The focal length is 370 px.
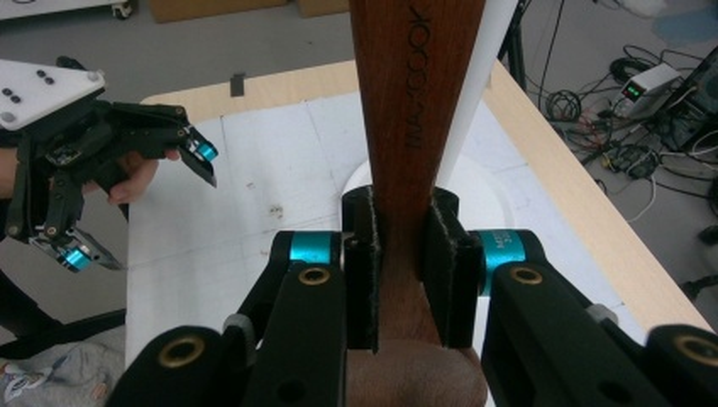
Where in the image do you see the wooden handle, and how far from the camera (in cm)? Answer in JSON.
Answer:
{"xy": [419, 102], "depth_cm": 7.2}

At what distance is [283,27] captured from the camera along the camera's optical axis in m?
1.672

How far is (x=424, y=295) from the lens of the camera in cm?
10.9

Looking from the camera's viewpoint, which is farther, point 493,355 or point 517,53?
point 517,53

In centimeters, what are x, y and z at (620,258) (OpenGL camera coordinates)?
(30.8, -6.6, -43.0)

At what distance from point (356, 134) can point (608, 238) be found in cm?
34.4

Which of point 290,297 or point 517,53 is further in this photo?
point 517,53

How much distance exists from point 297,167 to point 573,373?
0.450 meters

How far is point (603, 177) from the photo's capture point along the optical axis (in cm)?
130.1

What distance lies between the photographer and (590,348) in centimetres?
5.0

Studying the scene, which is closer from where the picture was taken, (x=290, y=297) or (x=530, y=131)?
(x=290, y=297)

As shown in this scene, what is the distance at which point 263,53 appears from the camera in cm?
156.9

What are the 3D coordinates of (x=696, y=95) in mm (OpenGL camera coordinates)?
(1163, 368, -1259)

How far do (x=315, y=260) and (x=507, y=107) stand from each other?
572 mm

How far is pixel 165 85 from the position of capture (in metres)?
1.442

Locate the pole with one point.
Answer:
(478, 83)

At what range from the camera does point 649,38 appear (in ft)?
5.841

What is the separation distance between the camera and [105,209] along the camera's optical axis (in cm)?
117.8

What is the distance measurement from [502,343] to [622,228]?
0.497 meters
